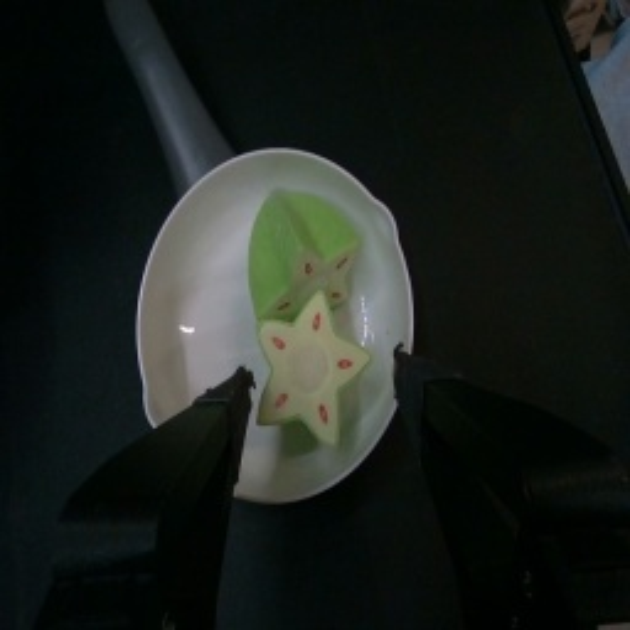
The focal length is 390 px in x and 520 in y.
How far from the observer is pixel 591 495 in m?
0.07

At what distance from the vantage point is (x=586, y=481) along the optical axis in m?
0.07

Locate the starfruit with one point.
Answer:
[316, 372]

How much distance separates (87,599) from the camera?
0.228 ft
